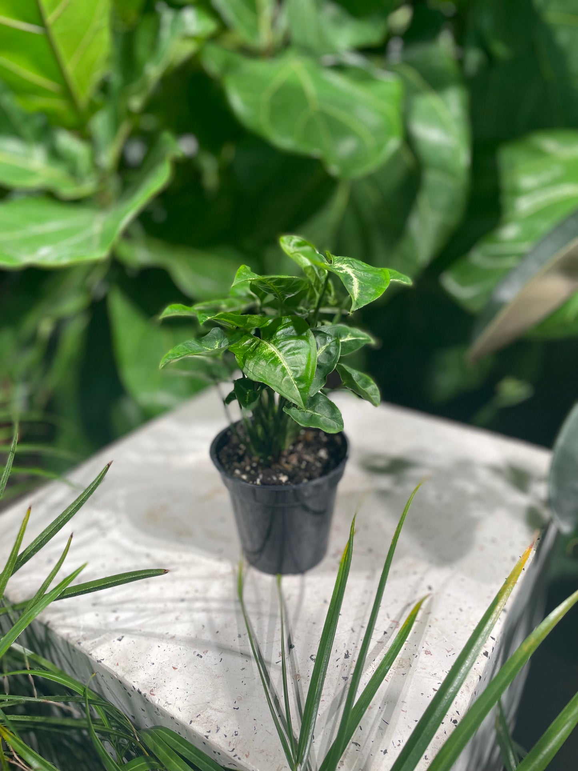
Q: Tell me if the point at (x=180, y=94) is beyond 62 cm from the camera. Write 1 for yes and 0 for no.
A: 1
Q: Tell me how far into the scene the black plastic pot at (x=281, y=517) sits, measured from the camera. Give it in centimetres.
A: ~56.2 cm
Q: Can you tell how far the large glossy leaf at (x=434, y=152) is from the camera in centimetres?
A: ~83.6 cm
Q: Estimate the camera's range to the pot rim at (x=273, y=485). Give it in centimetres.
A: ~54.0 cm
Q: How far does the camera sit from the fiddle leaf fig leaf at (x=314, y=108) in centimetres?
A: ~76.3 cm
